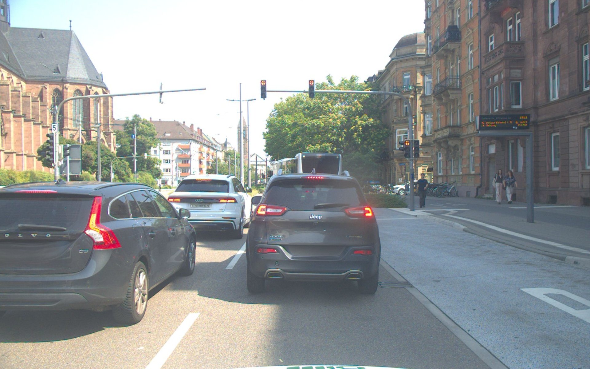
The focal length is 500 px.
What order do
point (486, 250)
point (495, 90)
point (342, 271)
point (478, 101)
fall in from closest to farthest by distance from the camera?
point (342, 271)
point (486, 250)
point (495, 90)
point (478, 101)

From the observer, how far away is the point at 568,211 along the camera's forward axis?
1976cm

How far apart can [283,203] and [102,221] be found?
7.25ft

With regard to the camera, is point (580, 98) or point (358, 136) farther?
point (358, 136)

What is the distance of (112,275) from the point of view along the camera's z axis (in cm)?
468

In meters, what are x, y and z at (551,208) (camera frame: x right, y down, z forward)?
(10.75, 1.12, 21.22)

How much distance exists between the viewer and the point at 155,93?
2308 cm

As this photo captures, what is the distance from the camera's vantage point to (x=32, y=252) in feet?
15.7

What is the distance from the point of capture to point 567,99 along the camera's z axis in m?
24.2

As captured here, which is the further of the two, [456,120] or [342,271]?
[456,120]

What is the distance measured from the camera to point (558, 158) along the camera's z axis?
25897 millimetres

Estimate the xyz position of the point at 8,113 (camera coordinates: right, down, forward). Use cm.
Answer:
(-4258, -940, 7257)

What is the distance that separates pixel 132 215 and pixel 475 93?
114ft

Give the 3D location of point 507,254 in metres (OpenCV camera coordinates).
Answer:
(4.10, 1.37, 9.80)

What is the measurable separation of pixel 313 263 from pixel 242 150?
39209mm

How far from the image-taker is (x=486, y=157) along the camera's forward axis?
34583 mm

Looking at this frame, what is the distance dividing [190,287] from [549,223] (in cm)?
1247

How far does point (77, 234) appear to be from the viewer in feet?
15.5

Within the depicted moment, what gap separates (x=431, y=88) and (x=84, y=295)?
150 feet

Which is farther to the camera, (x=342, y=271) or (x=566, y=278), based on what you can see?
(x=566, y=278)

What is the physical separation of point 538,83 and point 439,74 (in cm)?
1870

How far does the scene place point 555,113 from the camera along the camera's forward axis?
83.2 feet

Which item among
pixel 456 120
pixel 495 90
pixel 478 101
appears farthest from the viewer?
pixel 456 120
